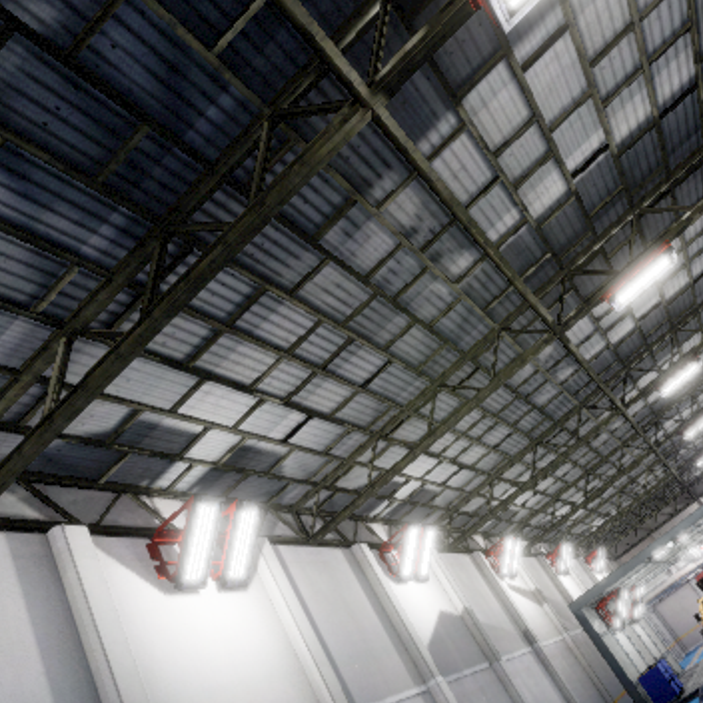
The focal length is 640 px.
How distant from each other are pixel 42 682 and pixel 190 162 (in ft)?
21.6

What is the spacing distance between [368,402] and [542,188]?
18.5 feet

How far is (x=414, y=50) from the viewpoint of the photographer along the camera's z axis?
7149 mm

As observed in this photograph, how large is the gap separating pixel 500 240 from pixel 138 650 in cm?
905

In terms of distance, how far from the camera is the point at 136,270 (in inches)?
347

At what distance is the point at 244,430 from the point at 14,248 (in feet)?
18.0

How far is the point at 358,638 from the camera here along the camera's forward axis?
13.6 m

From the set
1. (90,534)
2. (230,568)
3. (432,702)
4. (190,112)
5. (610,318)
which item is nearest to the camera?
(190,112)

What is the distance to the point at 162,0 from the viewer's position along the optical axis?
6.98 metres

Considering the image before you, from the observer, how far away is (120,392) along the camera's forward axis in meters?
10.5

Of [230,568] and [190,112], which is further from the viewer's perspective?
[230,568]

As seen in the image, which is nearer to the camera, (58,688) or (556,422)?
(58,688)

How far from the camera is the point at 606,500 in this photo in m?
32.5

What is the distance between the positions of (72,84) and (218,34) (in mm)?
1523

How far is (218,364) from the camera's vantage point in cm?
1099

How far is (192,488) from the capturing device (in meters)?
13.2

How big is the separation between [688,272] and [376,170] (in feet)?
37.2

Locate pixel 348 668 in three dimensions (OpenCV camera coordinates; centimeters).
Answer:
(-3, 648, 1259)

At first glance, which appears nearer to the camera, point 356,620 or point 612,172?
point 612,172

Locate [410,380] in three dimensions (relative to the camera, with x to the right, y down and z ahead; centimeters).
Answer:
(138, 68, 1410)

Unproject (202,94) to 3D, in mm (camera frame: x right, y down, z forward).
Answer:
(-1530, -2756, 7779)

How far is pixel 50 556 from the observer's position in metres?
9.85

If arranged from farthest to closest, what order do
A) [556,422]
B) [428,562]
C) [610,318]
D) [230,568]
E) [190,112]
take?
[556,422]
[428,562]
[610,318]
[230,568]
[190,112]
